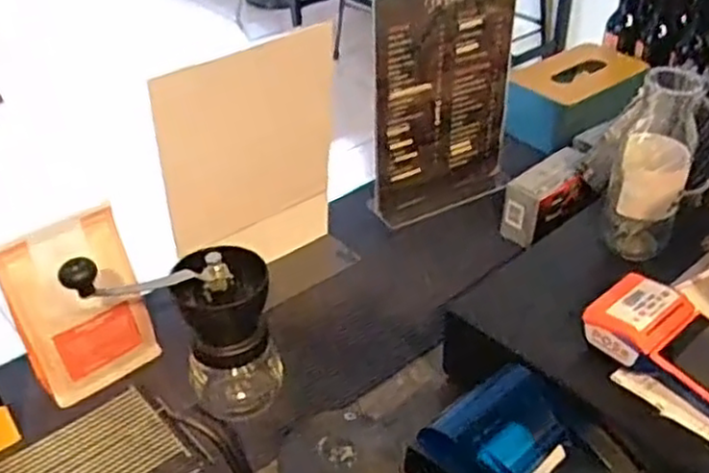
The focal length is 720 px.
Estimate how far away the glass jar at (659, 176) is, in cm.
72.6
